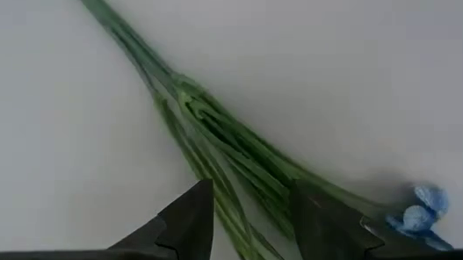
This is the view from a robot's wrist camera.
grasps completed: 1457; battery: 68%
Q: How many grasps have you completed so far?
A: 1457 grasps
Q: Looking through the gripper camera, what's the vertical distance between the gripper's aim line and the stems at (x=264, y=170)? Give it in inches. Positive means down.
A: -0.2
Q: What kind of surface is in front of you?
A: A plain, pale grey-white surface
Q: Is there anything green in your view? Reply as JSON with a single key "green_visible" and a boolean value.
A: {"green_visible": true}
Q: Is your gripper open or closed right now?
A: Open
